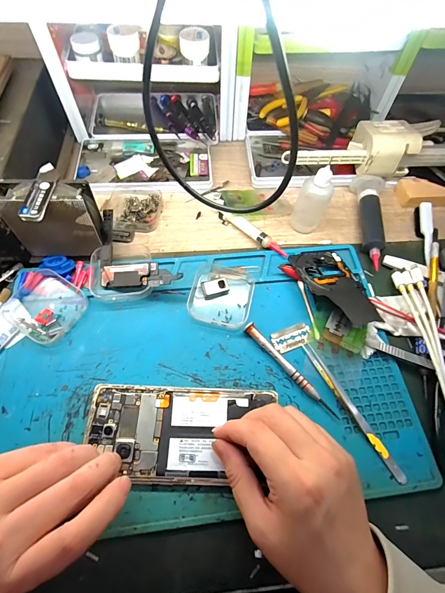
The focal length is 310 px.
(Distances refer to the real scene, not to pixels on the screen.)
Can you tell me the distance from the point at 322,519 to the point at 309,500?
0.014 meters

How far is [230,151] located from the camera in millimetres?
455

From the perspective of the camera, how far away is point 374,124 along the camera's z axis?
0.388 m

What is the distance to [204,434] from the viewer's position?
0.856ft

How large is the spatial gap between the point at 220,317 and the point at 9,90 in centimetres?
34.8

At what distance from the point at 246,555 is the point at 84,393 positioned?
185 millimetres

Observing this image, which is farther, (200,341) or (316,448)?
(200,341)

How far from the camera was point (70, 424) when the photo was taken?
0.879 feet

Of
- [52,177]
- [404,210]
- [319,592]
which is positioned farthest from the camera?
[404,210]

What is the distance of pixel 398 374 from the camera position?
299 millimetres

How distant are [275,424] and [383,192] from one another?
13.84 inches

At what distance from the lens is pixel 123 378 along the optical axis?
290 millimetres

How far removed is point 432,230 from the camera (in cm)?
36.3

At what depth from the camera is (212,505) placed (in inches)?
9.54

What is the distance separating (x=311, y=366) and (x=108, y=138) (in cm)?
41.4

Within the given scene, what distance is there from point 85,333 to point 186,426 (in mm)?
136

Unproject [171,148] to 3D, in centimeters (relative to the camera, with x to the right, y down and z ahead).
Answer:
(-7.5, -21.5, 45.2)

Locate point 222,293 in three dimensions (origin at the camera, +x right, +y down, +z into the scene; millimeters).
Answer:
(0, -3, 329)

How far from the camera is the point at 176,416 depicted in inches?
10.49

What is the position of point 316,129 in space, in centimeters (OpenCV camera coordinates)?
(13.4, -23.8, 44.1)

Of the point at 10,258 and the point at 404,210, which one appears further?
the point at 404,210

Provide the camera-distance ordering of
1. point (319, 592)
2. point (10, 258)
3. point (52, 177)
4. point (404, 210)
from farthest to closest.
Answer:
point (404, 210) > point (10, 258) > point (52, 177) > point (319, 592)

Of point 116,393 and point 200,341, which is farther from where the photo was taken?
point 200,341
